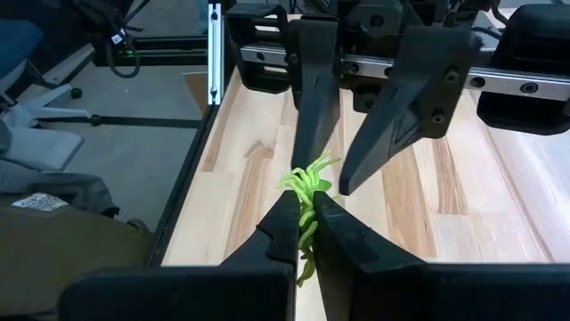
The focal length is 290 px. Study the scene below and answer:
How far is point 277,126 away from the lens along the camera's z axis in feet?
1.351

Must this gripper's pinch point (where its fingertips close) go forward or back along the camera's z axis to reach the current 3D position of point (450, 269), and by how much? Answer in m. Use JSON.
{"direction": "back", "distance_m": 0.072}

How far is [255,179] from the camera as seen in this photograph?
356 millimetres

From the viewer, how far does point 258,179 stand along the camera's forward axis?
355 mm

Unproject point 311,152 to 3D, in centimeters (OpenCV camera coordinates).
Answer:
(1.1, -0.3, 12.0)

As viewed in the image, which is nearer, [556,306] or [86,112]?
[556,306]

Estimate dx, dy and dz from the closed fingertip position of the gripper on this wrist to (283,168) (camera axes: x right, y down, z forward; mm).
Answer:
(-11, -8, 254)

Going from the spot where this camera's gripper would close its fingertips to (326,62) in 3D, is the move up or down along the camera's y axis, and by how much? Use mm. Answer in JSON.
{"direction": "up", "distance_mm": 65}

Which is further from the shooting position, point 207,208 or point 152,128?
point 152,128

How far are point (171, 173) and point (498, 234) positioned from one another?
145.3cm

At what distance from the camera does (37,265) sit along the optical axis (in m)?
0.465

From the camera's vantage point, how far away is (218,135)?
0.410 m

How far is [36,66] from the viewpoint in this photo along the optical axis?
6.658ft

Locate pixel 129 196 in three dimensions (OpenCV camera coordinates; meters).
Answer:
(-0.760, 0.180, 1.418)

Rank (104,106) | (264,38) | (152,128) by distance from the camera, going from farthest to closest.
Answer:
1. (104,106)
2. (152,128)
3. (264,38)

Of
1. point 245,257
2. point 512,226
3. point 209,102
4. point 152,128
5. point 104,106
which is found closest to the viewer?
point 245,257

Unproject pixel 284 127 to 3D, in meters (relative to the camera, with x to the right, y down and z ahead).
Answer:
(0.000, -0.045, 0.408)

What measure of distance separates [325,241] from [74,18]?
2.003 feet

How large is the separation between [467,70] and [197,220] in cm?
28.8

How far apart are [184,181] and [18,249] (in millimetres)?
351

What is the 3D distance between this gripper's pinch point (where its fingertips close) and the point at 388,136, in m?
0.045

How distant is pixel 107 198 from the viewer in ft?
2.261

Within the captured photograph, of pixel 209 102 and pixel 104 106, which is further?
pixel 104 106

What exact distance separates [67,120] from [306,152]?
82.62 inches

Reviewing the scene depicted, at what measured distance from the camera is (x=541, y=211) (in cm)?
29.8

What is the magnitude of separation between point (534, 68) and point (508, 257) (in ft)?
0.713

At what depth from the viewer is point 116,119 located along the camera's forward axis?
71.38 inches
